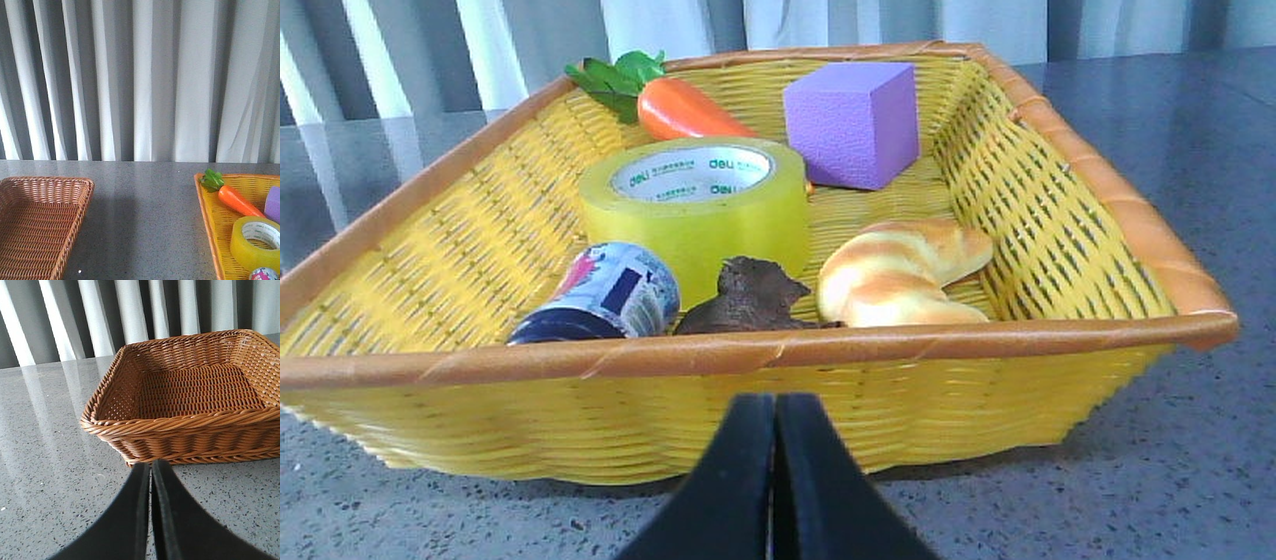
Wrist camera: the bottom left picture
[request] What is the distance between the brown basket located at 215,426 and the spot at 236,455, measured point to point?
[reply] 2.5 inches or so.
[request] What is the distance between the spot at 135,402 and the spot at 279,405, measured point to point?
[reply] 7.8 inches or so.
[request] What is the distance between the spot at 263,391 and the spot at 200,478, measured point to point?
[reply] 6.8 inches or so.
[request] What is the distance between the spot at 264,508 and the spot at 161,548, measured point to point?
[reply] 7.5 inches or so.
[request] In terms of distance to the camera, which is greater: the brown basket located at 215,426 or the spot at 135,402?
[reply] The spot at 135,402 is farther.
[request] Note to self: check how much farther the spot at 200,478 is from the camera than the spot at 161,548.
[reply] Roughly 8.0 inches.
